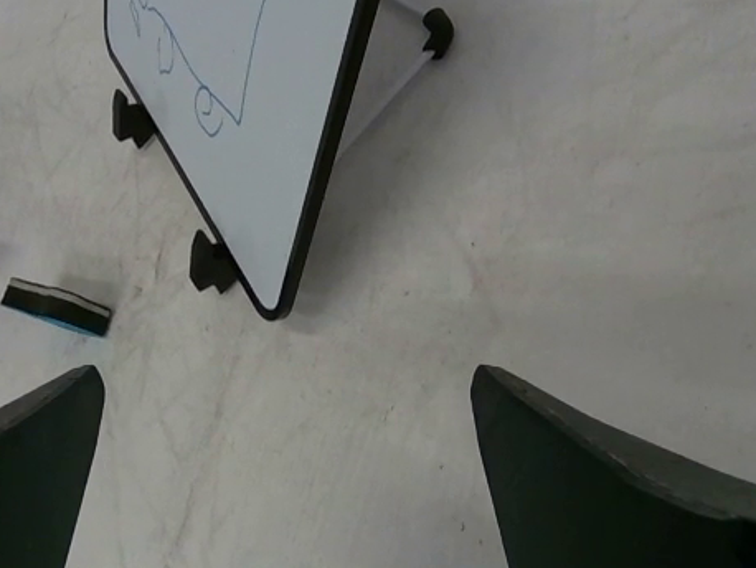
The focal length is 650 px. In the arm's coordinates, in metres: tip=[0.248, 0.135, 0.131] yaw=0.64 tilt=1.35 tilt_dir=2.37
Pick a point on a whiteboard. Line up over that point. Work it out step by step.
Whiteboard: at (243, 4)
Going straight down, the gripper lands at: (477, 465)
Error right in the picture ≈ -0.040 m
Error up in the picture ≈ 0.177 m
Picture right, in the arm's axes = (cos(yaw), sin(yaw)) = (cos(0.64), sin(0.64)) = (0.802, 0.597)
Picture up, in the arm's axes = (-sin(yaw), cos(yaw)) = (-0.597, 0.802)
Move = error right × picture right + error up × picture up = -0.040 × (0.802, 0.597) + 0.177 × (-0.597, 0.802) = (-0.138, 0.118) m
New position = tip + move = (0.248, 0.135) + (-0.138, 0.118) = (0.110, 0.253) m
Distance to move = √((-0.138)² + 0.118²) = 0.182 m
Lined up before the move (within 0.02 m)? 0.182 ≥ 0.02, so no
